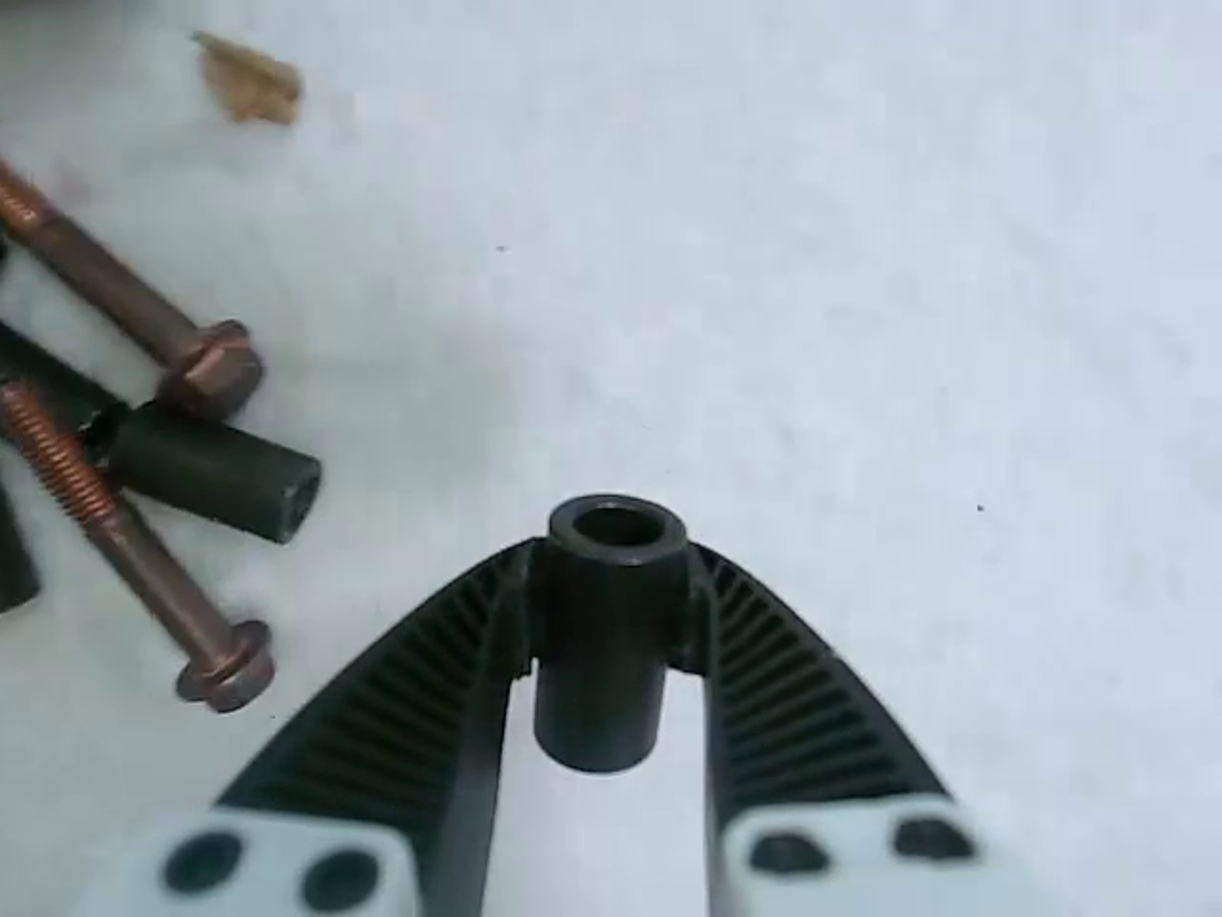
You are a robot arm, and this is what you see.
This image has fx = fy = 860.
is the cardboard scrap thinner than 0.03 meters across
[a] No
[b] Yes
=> [b]
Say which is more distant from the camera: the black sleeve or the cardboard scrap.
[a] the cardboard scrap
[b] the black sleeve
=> [a]
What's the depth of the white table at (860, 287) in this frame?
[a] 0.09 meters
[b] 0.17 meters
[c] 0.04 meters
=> [b]
